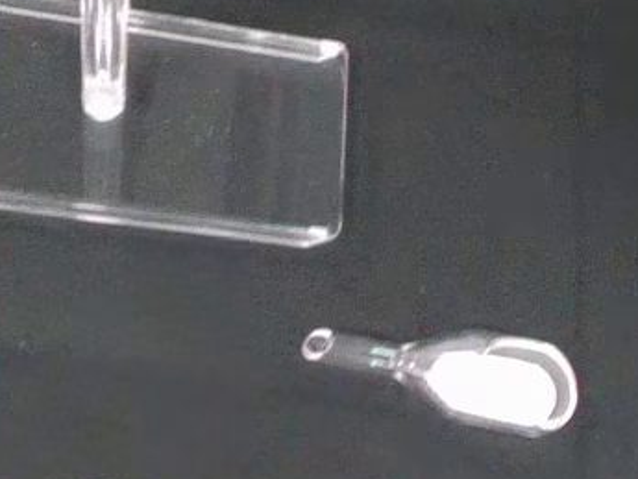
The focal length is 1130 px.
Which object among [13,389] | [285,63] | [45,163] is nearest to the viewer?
[13,389]

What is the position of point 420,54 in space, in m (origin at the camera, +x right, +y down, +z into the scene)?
(0.046, -0.084, 0.510)

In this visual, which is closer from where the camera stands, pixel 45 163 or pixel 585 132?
pixel 45 163

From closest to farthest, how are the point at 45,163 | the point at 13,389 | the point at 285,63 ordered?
1. the point at 13,389
2. the point at 45,163
3. the point at 285,63

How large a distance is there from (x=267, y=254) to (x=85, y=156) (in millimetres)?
82

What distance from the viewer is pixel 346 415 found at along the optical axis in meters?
0.43

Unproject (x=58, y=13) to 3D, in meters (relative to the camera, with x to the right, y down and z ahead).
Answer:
(-0.109, -0.095, 0.481)

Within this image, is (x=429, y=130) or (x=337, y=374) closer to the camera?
(x=337, y=374)

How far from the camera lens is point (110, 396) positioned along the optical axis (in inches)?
16.50

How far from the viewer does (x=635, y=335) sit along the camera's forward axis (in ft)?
1.55

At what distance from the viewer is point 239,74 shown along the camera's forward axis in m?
0.49

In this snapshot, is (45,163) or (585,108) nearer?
(45,163)

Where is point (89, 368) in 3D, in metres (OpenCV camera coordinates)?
(-0.084, 0.048, 0.422)

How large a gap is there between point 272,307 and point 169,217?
5.5cm

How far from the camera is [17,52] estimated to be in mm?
470

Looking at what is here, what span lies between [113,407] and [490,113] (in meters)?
0.21

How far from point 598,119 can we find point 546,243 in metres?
0.07

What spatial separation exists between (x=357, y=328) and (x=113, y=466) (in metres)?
0.11

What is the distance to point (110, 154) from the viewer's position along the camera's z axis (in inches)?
18.07

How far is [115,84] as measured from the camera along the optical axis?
0.46 metres

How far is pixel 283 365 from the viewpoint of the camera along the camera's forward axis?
43.7 centimetres

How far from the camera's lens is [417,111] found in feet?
1.63

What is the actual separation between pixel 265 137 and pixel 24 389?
0.463 feet
